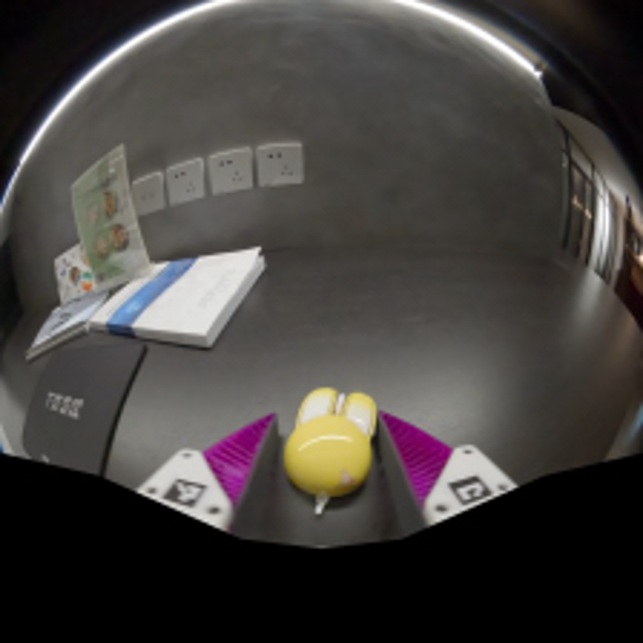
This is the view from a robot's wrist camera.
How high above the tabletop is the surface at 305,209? 0.090 metres
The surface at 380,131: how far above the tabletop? 0.268 metres
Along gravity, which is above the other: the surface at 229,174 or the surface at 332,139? the surface at 332,139
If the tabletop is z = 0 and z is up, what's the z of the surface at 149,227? 0.110 metres
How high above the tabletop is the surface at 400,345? 0.000 metres
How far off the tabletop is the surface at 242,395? 0.000 metres
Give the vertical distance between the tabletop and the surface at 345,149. 0.221 metres
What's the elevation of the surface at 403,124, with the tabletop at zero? 0.295 metres
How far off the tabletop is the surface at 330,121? 0.284 metres
